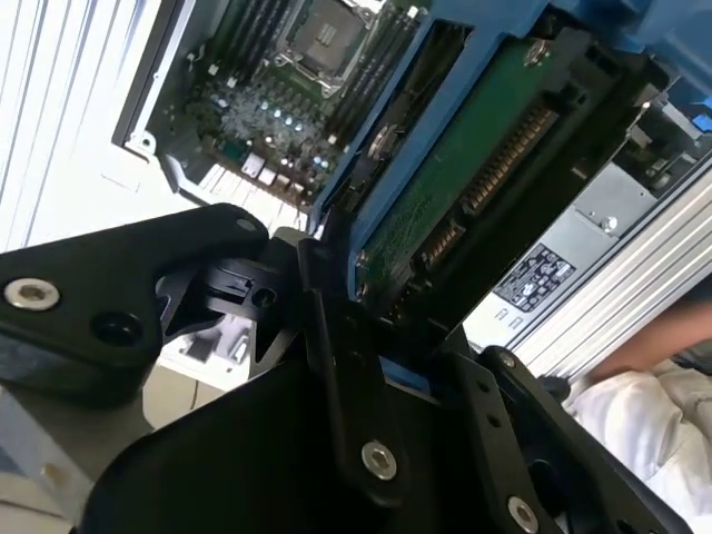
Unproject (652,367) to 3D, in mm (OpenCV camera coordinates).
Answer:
(607, 209, 887)

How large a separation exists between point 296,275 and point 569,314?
0.397 meters

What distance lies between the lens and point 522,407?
0.108 metres

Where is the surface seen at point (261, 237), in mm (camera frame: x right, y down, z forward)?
(-23, -7, 109)

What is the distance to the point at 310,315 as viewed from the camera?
0.311 ft

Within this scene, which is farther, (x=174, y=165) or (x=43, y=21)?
(x=43, y=21)

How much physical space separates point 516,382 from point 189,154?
37.6 cm

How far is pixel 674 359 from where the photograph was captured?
39.12 inches

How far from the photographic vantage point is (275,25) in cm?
43.5

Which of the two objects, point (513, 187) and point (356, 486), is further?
point (513, 187)

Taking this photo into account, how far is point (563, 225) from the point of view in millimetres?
388

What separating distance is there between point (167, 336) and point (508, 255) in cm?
7.6

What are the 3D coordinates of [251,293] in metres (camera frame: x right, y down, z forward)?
(-0.025, 0.007, 0.108)

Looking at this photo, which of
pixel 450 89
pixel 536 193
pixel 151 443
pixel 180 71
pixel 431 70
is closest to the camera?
pixel 151 443

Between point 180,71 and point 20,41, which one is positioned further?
point 20,41

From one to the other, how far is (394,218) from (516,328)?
365mm

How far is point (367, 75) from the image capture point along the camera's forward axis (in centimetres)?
45.8

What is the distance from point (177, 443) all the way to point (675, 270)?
1.635 ft

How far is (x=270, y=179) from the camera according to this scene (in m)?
0.487

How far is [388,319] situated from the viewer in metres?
0.111

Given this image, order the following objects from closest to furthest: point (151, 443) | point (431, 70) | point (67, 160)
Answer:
point (151, 443)
point (431, 70)
point (67, 160)

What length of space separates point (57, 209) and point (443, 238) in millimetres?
607

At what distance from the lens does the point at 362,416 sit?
73mm
